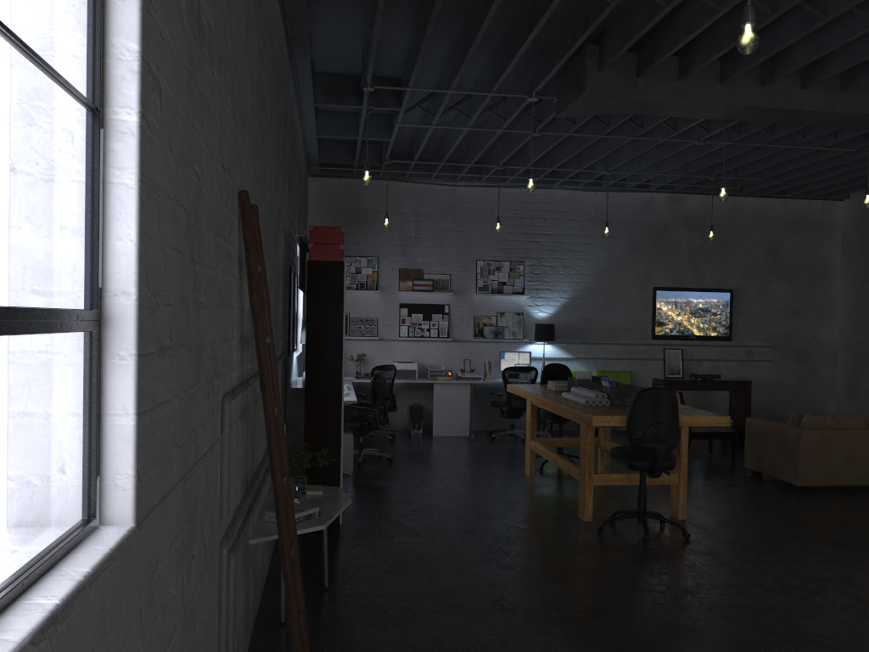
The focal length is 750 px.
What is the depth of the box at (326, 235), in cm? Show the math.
Edges: (308, 234), (344, 235)
Physical size: about 26.7 cm
Apparent size = sqrt((344 - 308)^2 + (235 - 234)^2) = 36 px
Distance = focal length * physical size / apparent size = 750 * 26.7 / 36 = 556.2 cm
